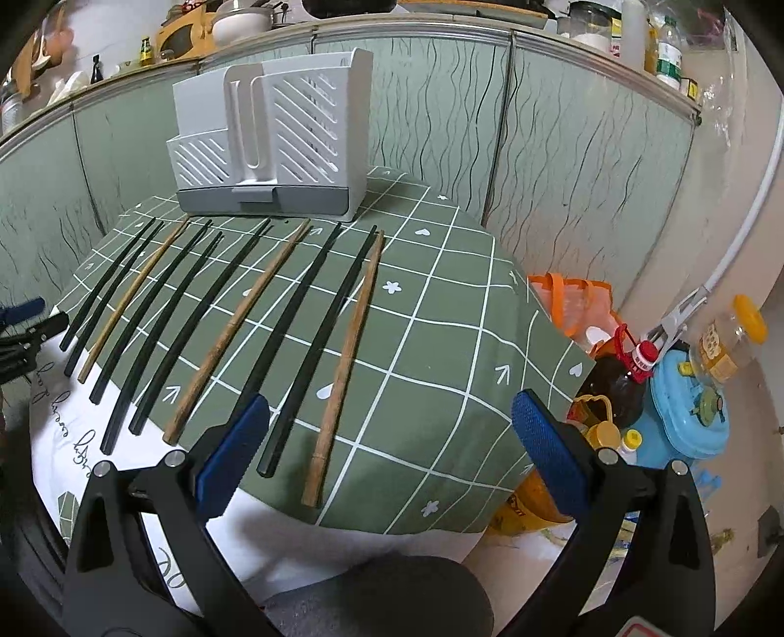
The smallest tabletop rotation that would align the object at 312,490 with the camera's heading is 5 degrees.
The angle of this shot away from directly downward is 44 degrees.
